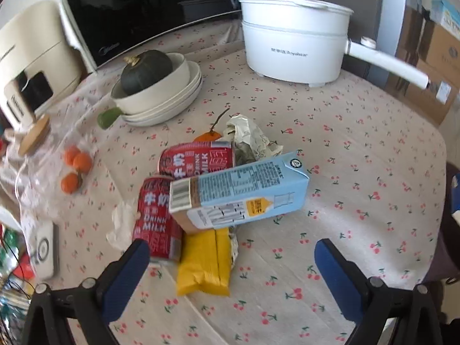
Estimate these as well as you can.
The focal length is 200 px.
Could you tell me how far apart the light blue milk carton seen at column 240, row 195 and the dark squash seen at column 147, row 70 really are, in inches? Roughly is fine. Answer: about 10 in
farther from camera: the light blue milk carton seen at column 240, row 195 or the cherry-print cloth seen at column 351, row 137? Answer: the cherry-print cloth
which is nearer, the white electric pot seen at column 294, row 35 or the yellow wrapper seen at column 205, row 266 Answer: the yellow wrapper
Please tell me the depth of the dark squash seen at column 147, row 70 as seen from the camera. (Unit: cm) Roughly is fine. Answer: about 26 cm
